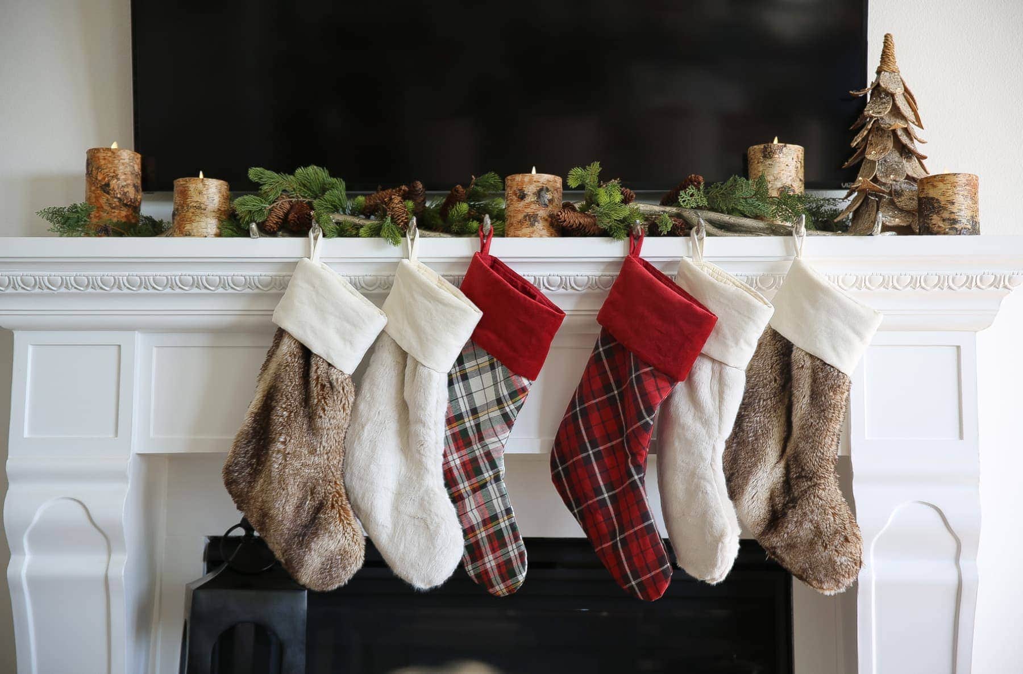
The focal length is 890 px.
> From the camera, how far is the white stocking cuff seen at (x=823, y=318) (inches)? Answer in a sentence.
In this image, the depth of the white stocking cuff seen at (x=823, y=318) is roughly 50.1 in.
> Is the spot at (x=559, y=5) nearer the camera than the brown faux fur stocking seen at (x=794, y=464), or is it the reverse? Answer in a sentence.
Of the spot at (x=559, y=5) and the brown faux fur stocking seen at (x=794, y=464), the shallower in depth is the brown faux fur stocking seen at (x=794, y=464).
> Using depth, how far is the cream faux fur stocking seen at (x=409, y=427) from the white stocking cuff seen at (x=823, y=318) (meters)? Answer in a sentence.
The actual distance between the cream faux fur stocking seen at (x=409, y=427) and the white stocking cuff seen at (x=823, y=318) is close to 0.617 m.
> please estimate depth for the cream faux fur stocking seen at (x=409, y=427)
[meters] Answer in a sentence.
From the lens, the cream faux fur stocking seen at (x=409, y=427) is about 1.305 m away.
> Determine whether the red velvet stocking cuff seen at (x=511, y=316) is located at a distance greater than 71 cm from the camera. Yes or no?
yes
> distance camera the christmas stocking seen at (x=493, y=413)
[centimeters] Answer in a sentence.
The camera sees the christmas stocking seen at (x=493, y=413) at a depth of 132.4 cm.
